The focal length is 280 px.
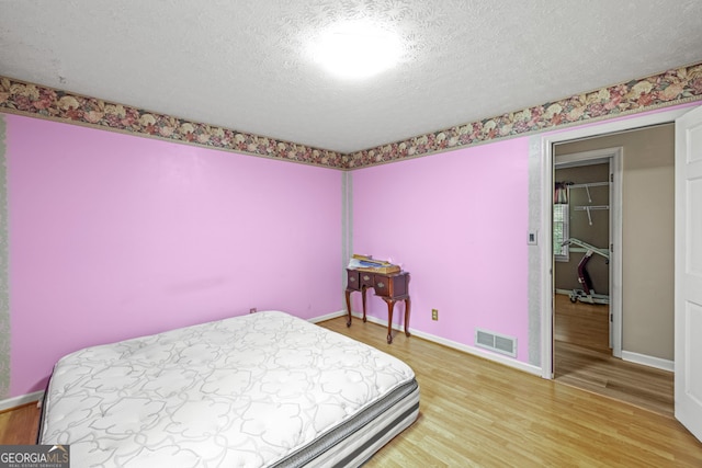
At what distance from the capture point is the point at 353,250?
4219 millimetres

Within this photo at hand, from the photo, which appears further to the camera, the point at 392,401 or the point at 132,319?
the point at 132,319

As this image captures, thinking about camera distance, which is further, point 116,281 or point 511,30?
point 116,281

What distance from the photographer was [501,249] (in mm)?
2732

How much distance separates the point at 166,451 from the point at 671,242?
3996 millimetres

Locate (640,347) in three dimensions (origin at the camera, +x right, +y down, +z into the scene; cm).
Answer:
(277, 109, 273)

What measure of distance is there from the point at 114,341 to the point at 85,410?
1245 mm

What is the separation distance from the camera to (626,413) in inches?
77.5

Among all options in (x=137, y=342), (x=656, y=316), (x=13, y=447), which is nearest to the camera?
(x=13, y=447)

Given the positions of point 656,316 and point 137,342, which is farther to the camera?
point 656,316

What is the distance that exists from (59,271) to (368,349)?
2422 mm

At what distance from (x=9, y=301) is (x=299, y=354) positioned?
2103mm

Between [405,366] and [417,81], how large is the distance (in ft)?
6.48

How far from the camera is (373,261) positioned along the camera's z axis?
142 inches

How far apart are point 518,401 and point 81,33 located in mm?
3581

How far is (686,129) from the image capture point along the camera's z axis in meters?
1.81

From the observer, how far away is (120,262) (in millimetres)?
2418

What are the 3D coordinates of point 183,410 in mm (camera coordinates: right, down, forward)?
(-815, 860, 1385)

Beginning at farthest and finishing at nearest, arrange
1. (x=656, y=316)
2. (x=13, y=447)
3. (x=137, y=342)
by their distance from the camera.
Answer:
(x=656, y=316) → (x=137, y=342) → (x=13, y=447)

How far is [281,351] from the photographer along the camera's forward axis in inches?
80.4

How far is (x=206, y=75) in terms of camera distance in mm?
1908

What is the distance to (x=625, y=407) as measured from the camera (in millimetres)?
2047

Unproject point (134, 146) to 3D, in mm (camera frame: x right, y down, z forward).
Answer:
(-1893, -767, 2484)
